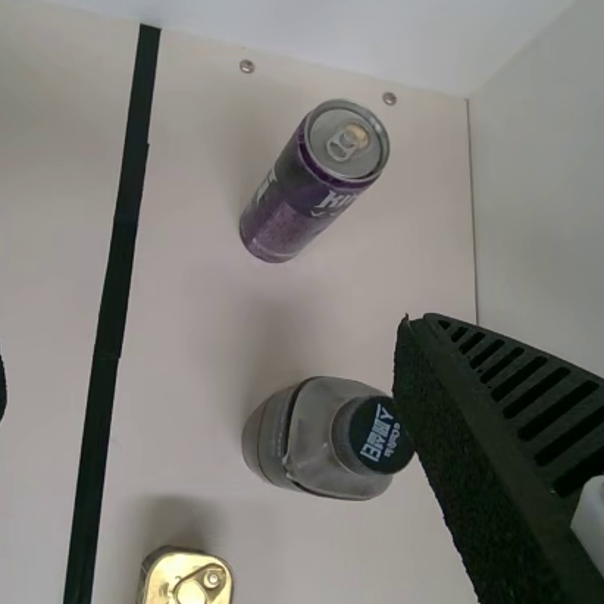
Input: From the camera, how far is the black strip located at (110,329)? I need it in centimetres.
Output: 42.8 cm
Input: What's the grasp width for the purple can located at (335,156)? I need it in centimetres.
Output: 5.3 cm
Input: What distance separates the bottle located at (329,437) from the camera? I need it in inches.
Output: 11.8 in
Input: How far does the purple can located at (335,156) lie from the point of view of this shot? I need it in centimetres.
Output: 33.6 cm
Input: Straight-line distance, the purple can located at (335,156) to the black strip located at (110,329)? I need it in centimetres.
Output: 20.7 cm
